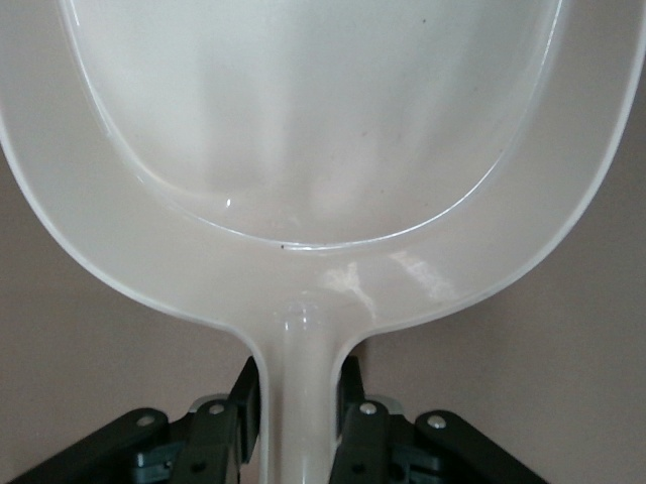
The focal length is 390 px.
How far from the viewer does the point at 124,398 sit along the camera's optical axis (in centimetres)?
22.1

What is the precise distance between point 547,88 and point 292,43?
0.112 meters

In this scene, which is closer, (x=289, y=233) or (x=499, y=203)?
(x=499, y=203)

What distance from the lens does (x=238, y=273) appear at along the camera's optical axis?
0.175 meters

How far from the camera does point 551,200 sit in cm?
15.2

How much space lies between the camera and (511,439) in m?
0.217

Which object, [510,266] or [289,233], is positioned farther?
[289,233]

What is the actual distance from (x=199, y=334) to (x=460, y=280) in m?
0.139

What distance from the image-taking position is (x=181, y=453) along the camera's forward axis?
9.0 centimetres

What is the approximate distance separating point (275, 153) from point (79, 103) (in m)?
0.087

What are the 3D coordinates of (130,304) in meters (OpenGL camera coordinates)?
(-0.106, -0.031, -0.210)

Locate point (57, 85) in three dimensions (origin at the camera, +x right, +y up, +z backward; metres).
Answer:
(-0.111, 0.067, -0.160)

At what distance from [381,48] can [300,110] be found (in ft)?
0.149

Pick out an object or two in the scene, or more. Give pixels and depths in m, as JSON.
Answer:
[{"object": "dustpan", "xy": [323, 151], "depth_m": 0.187}]

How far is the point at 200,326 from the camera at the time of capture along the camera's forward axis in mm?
211

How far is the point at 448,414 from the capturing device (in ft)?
0.367

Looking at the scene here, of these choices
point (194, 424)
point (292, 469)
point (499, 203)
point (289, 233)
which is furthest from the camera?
point (289, 233)

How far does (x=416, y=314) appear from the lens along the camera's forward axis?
154 millimetres
